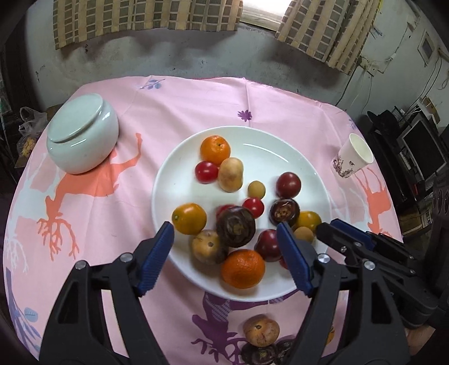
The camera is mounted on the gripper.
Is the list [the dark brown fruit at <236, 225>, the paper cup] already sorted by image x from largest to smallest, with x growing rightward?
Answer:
no
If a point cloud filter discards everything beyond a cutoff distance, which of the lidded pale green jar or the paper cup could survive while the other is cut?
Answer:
the lidded pale green jar
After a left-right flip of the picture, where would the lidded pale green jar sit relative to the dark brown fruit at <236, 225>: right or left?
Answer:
right
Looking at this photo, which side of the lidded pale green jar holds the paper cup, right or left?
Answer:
right
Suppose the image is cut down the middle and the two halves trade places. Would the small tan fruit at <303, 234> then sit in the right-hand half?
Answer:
no
